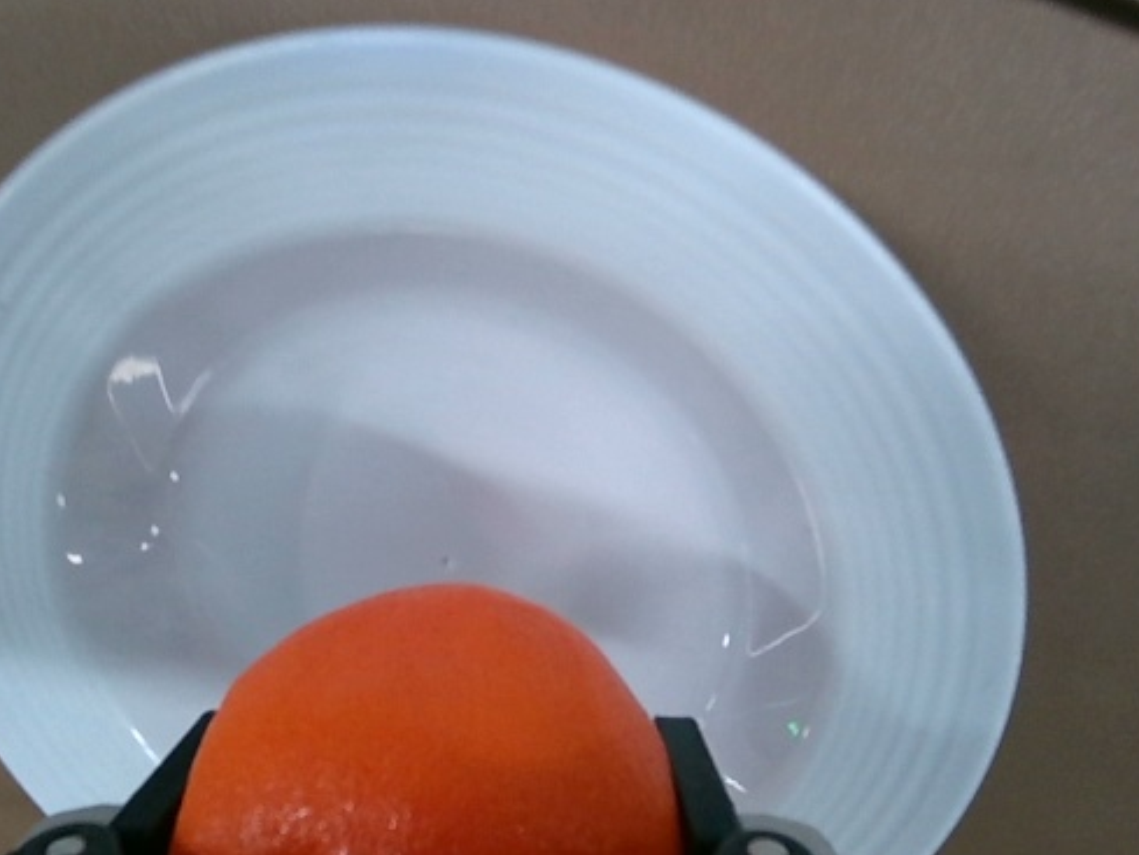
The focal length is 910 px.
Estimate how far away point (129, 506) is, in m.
0.189
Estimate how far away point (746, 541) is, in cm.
17.2
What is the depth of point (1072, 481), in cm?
17.1
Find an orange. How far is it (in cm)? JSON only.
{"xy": [429, 802], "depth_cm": 10.8}
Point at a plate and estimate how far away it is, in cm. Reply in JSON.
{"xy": [350, 313], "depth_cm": 16.9}
